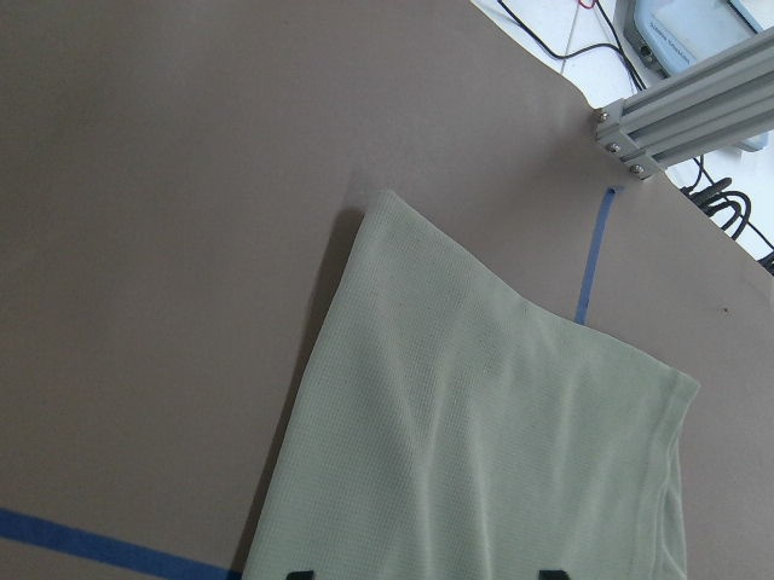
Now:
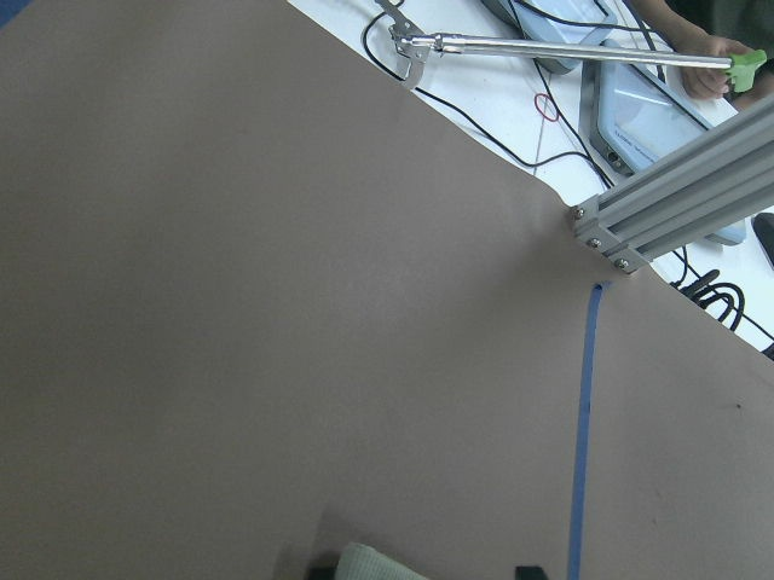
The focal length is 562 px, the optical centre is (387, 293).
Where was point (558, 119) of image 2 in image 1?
[593, 6]
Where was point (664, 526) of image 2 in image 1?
[639, 407]
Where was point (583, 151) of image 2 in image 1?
[615, 43]
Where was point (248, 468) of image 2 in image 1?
[290, 337]
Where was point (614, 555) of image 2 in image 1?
[593, 427]
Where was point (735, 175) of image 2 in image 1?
[759, 91]
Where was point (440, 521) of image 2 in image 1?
[448, 390]
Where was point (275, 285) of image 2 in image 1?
[313, 177]
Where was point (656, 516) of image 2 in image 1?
[633, 398]
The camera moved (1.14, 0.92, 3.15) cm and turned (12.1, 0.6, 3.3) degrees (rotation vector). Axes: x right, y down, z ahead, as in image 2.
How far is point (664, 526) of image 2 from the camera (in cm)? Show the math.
Same point in image 1: (639, 407)
Lens distortion: small
Corrected for the turn = (639, 407) rotated by (-12.1, -0.6, -3.3) degrees = (658, 521)
Disparity in x = 658 - 664 = -6 px, too small to triangulate
Depth by eye ~ 38.0 cm
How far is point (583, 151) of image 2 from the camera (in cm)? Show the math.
Same point in image 1: (615, 43)
Lens distortion: small
Corrected for the turn = (615, 43) rotated by (-12.1, -0.6, -3.3) degrees = (582, 164)
Disparity in y = 164 - 151 = 13 px
Pixels from centre = 164 - 293 = -129 px
Depth = (focal length * move down - pixels from centre * move ahead) / disparity = (562 * 0.92 - (-129) * 3.15) / 13 = (517.04 - (-406.35)) / 13 = 923.39 / 13 = 71.0 cm
